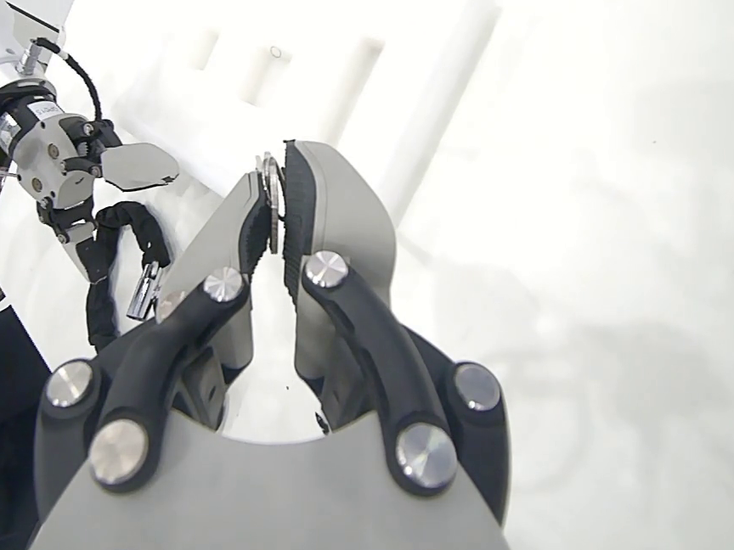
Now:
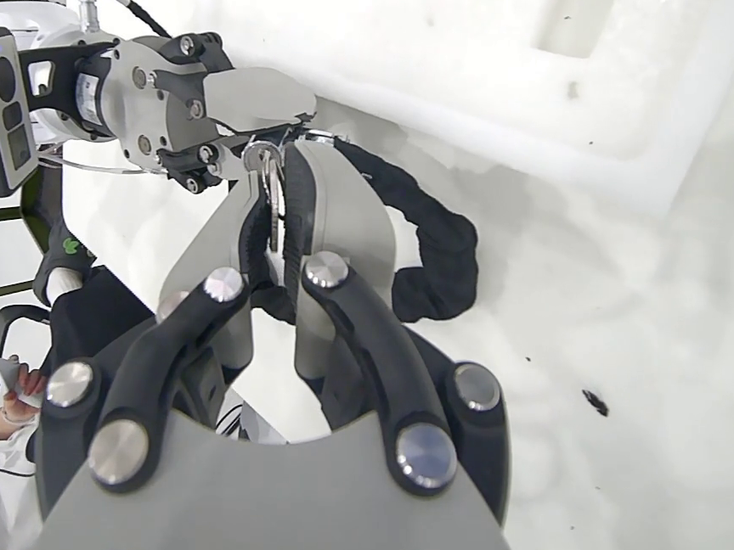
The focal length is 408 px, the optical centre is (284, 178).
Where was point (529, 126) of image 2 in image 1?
hidden
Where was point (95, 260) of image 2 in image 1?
[3, 300]
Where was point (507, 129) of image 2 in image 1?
hidden
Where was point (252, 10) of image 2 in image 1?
[165, 109]
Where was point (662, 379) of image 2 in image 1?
hidden
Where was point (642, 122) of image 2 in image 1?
hidden
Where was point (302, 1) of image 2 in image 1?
[195, 110]
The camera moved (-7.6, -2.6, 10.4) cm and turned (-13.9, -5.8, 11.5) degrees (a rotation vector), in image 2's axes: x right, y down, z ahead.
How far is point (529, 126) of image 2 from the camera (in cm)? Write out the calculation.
Match in image 1: hidden, so can't triangulate
Depth ≈ 17.3 cm
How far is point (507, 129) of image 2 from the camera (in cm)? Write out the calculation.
Match in image 1: hidden, so can't triangulate
Depth ≈ 17.6 cm
